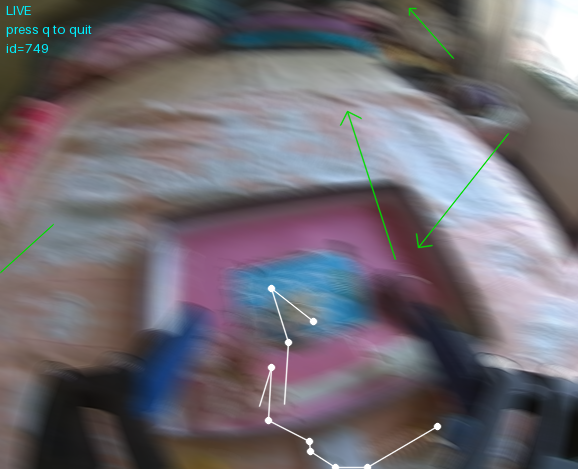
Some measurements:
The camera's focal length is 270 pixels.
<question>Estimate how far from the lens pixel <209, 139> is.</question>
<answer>Depth: 43 centimetres.</answer>
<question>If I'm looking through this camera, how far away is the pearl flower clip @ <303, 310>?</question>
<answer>Its depth is about 22 centimetres.</answer>
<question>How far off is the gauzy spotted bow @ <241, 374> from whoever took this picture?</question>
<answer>It's about 19 centimetres away.</answer>
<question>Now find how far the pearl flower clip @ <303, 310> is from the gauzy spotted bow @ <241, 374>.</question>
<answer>Approximately 8 centimetres.</answer>
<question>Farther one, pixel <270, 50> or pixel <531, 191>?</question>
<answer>I think pixel <531, 191>.</answer>
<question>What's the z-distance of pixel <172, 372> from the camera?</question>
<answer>Roughly 8 centimetres.</answer>
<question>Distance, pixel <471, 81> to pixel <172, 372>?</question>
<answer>roughly 175 centimetres</answer>
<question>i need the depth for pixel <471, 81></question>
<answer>Roughly 107 centimetres from the viewpoint.</answer>
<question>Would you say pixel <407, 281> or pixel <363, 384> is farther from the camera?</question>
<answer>The farther one is pixel <407, 281>.</answer>
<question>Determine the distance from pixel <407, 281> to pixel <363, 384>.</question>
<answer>Around 12 centimetres.</answer>
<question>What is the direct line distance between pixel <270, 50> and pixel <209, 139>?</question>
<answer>It comes to 70 centimetres.</answer>
